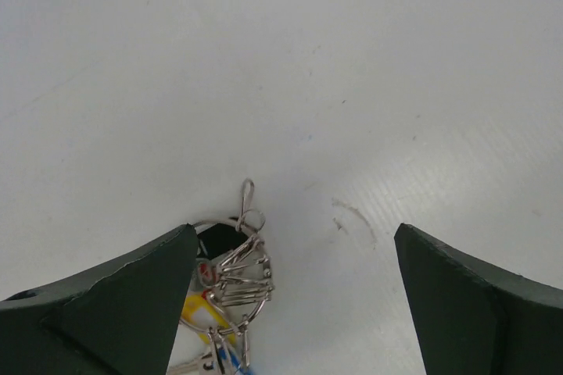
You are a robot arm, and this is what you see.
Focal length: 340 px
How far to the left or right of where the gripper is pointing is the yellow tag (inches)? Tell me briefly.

About 2.9 in left.

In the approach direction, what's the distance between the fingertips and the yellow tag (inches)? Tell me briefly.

0.3 in more.

